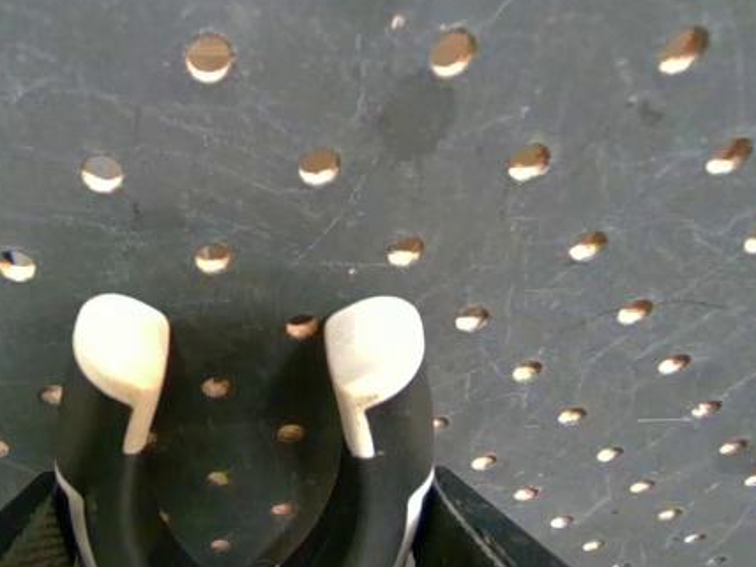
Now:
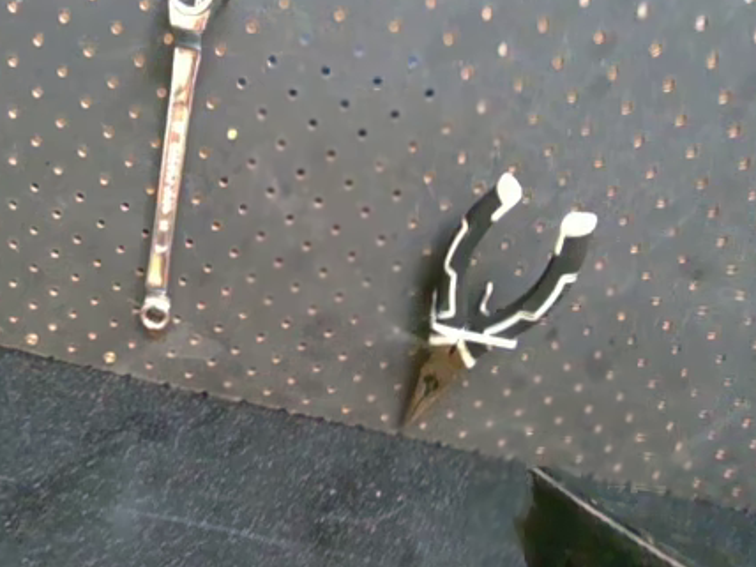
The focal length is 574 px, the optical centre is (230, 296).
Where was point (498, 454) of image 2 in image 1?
out of view
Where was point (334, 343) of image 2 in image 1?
out of view
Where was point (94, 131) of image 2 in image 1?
out of view
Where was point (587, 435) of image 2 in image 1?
out of view
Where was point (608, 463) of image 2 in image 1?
out of view
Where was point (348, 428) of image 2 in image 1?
out of view
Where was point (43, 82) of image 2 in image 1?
out of view
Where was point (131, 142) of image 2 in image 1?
out of view
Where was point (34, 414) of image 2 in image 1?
out of view
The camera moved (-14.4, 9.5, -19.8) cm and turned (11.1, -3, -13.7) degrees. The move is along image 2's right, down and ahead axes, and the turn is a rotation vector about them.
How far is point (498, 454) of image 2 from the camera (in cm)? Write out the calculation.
In image 1: out of view, so can't triangulate
Depth ≈ 37.6 cm
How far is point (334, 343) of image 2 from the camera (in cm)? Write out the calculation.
In image 1: out of view, so can't triangulate
Depth ≈ 35.0 cm
